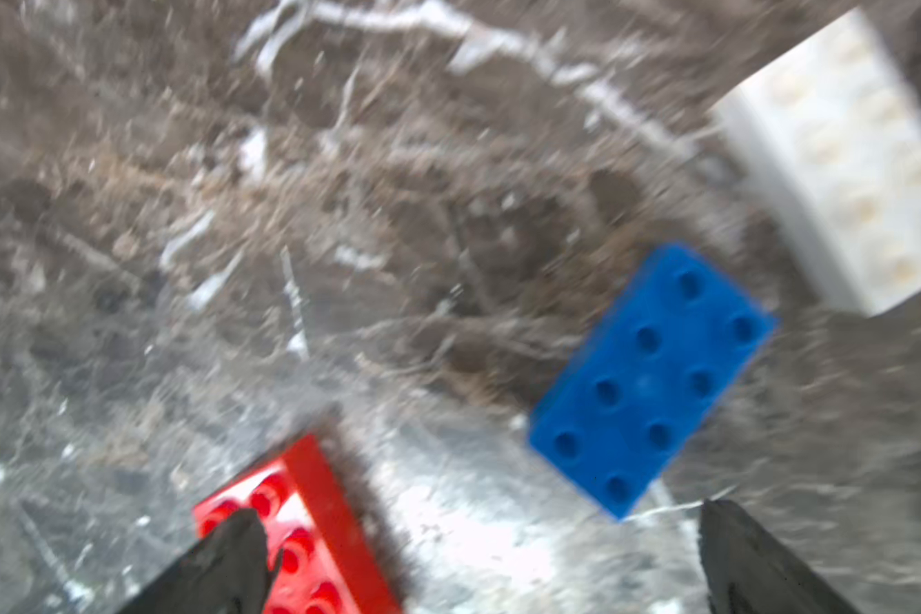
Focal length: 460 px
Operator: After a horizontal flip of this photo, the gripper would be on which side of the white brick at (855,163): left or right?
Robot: right
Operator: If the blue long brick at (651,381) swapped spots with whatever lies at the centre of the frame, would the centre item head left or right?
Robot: right
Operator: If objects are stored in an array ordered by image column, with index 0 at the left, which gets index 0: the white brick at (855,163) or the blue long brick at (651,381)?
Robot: the blue long brick
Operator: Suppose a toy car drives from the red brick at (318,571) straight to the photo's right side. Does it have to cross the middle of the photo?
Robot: yes
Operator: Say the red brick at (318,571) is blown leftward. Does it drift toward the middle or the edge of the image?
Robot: the edge
